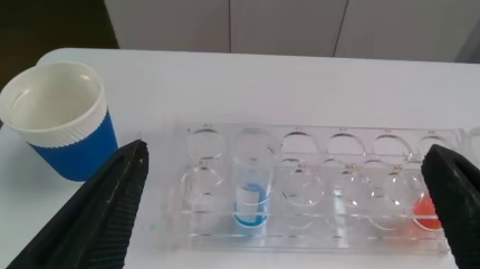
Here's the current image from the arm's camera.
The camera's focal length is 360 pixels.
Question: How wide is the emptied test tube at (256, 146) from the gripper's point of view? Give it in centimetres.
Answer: 2.9

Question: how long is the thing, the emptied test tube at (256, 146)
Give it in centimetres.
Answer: 7.5

